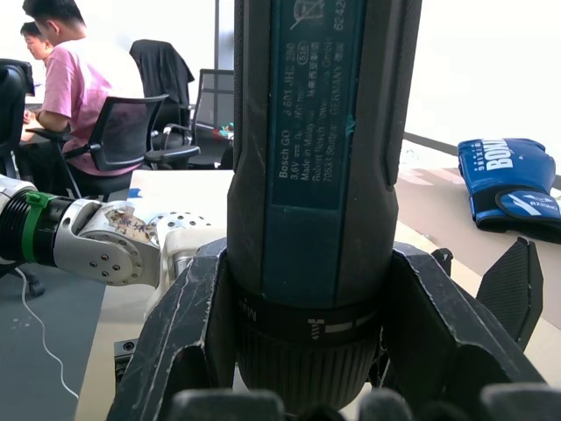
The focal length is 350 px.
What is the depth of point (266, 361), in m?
0.077
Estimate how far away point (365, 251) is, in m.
0.067
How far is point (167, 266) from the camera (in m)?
0.201
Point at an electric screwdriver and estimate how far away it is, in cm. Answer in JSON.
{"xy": [320, 111], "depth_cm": 6.0}
